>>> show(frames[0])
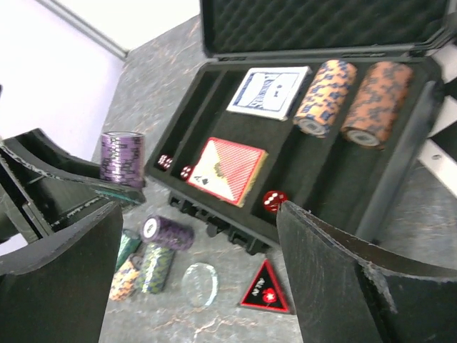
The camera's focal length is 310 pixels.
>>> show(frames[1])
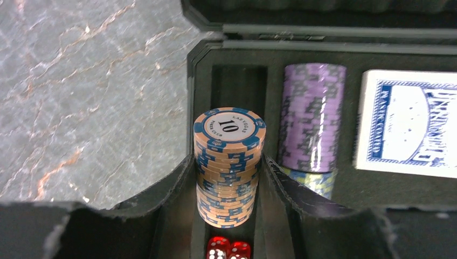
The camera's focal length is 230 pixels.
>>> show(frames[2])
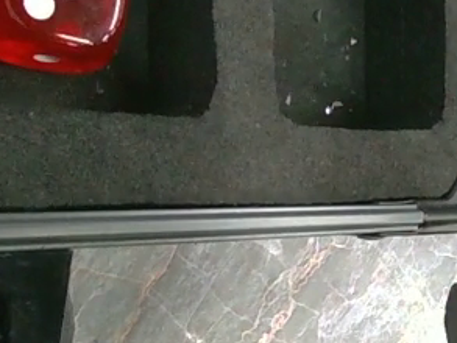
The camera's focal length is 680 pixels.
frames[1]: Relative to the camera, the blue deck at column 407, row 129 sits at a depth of 5.8 inches.
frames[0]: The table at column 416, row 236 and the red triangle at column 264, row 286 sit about 6.1 inches from each other.
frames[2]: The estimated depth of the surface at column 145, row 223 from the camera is 3.6 inches.
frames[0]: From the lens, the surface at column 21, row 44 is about 28.0 inches away.
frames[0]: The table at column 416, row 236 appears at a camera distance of 11.1 inches.
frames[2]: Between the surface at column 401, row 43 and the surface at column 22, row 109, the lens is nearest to the surface at column 22, row 109.
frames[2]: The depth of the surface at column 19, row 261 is 3.4 inches.
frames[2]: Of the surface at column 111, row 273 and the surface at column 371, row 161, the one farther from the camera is the surface at column 111, row 273.
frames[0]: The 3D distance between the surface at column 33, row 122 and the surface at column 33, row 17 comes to 10.5 inches.
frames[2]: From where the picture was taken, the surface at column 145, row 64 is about 4.5 inches away.
